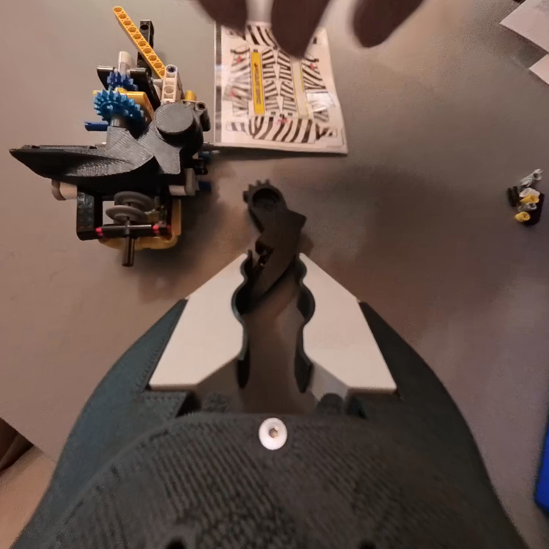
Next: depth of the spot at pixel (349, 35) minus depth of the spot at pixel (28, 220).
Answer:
0.076 m.
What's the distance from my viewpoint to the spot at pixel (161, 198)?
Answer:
0.130 m.
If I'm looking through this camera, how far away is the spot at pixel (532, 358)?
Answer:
0.153 m.
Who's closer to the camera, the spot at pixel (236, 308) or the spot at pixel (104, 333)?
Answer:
The spot at pixel (236, 308).
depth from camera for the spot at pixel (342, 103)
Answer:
0.202 m.
